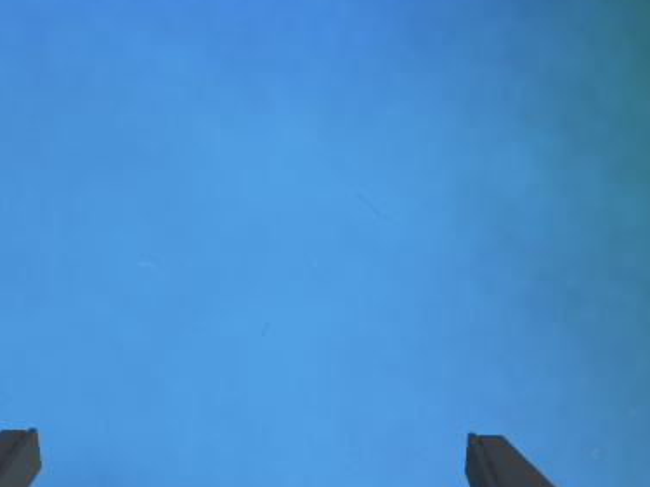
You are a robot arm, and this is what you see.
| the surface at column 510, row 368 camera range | 22.6 centimetres. |
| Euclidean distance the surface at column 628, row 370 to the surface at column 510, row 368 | 4.7 centimetres. |
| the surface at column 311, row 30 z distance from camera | 27.6 centimetres. |
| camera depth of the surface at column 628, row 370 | 23.9 centimetres. |
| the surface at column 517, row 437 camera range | 21.4 centimetres. |
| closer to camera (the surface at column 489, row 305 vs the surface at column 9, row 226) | The surface at column 9, row 226. |
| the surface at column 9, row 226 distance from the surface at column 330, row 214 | 10.3 centimetres. |
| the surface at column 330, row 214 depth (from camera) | 23.5 centimetres. |
